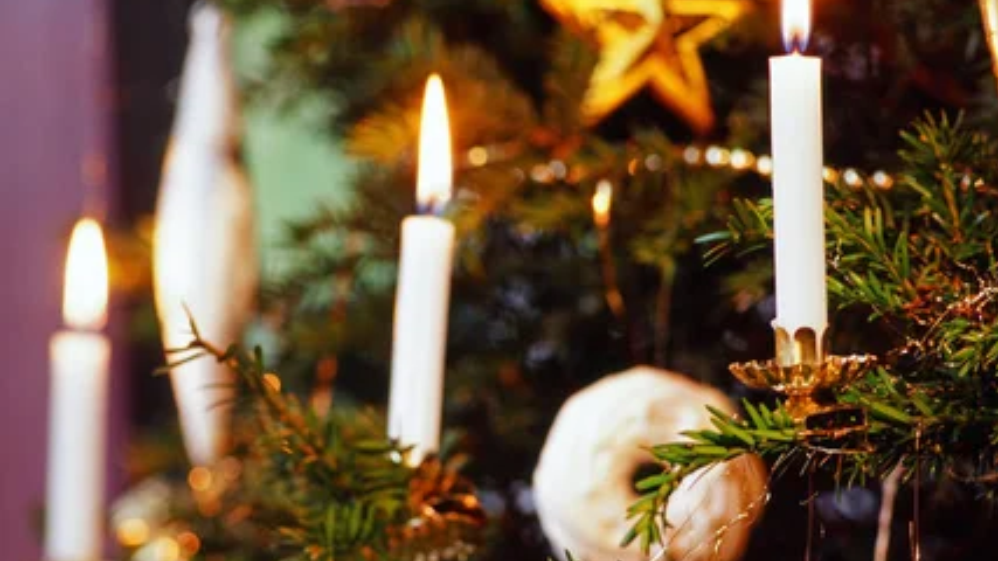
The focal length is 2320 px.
The distance from the lit candle at pixel <800, 162> to the silver bauble at pixel <615, 463> is 0.134 meters.
